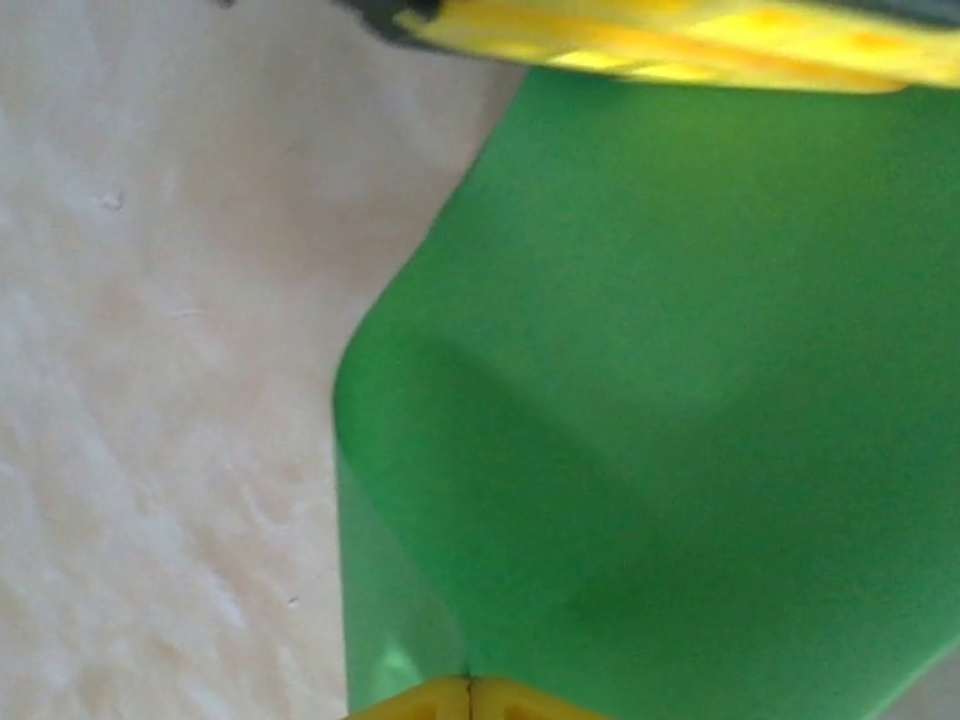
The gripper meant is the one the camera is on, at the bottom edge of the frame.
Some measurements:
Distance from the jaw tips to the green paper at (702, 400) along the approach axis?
2.9 cm
